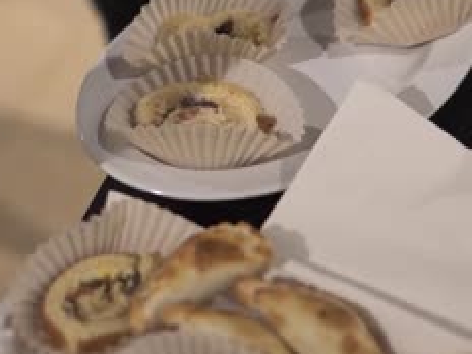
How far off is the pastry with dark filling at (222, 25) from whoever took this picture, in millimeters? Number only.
1131
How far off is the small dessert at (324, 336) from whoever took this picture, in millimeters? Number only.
937
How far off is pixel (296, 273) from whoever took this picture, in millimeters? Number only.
983
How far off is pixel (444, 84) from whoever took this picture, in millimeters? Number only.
1089
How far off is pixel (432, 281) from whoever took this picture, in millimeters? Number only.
976
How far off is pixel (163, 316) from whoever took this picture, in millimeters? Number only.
951
